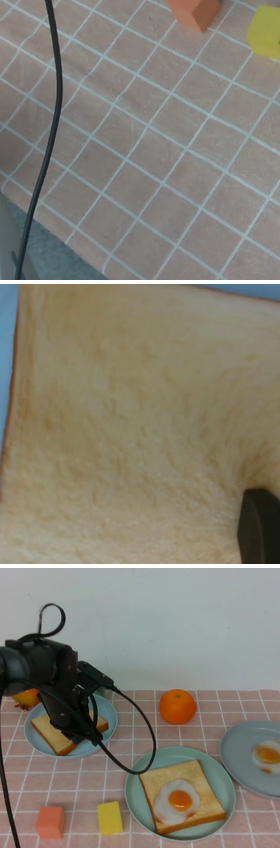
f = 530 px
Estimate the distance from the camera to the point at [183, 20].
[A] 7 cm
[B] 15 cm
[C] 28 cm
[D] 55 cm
D
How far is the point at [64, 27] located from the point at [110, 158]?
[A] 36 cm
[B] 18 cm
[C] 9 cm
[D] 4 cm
B
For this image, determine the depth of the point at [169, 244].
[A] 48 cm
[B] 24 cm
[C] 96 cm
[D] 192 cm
A
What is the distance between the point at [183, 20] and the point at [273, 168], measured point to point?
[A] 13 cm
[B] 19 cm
B
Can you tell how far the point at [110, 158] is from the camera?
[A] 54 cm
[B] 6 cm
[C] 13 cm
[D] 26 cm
A
